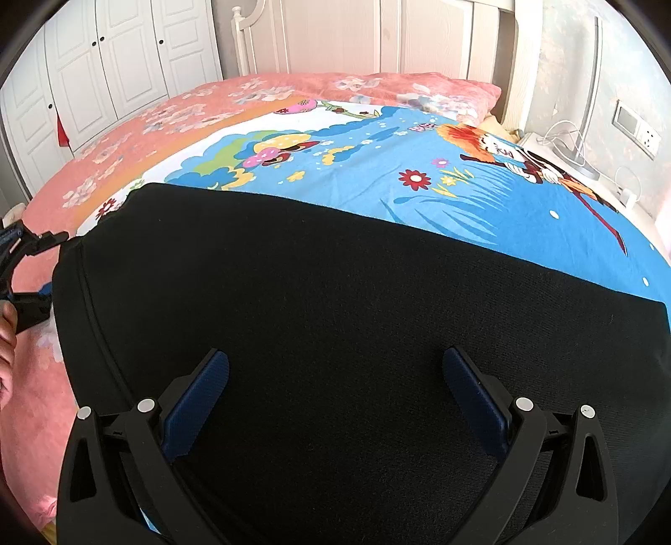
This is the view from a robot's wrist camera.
Prompt: Point to a cartoon-print bedsheet, then give the depth in mm.
Response: <482, 196>, 214 millimeters

Prompt: How far away does the spot at <287, 271> sit from the point where this was shot? In mm, please. Reply in plain English.
Response: Relative to the camera, the spot at <287, 271> sits at a depth of 144 millimeters.

Prompt: Which is nearest the camera out of the spot at <290, 82> and the spot at <494, 417>? Reply in plain English.
Response: Looking at the spot at <290, 82> and the spot at <494, 417>, the camera sits closer to the spot at <494, 417>.

